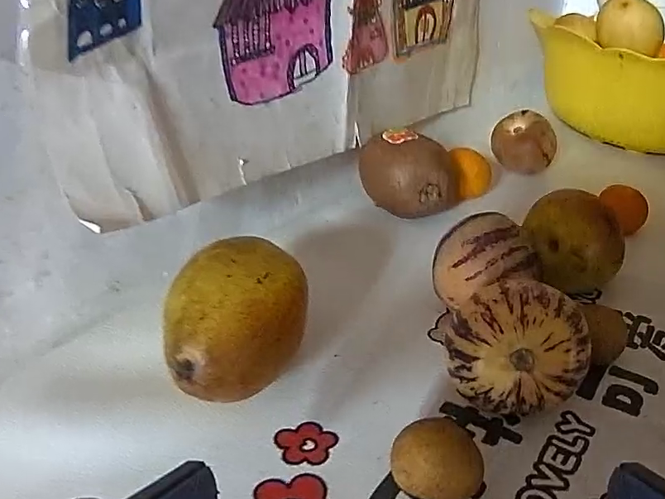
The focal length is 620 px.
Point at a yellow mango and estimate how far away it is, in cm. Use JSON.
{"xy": [233, 317], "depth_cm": 19.5}
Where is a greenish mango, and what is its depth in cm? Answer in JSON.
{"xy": [572, 241], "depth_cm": 26.9}
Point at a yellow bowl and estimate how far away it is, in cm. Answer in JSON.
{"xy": [638, 93], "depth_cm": 44.7}
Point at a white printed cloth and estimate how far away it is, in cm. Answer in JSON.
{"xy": [93, 408], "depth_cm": 20.7}
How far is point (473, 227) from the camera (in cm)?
26.0
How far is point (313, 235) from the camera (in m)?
0.329
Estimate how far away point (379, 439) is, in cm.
21.5
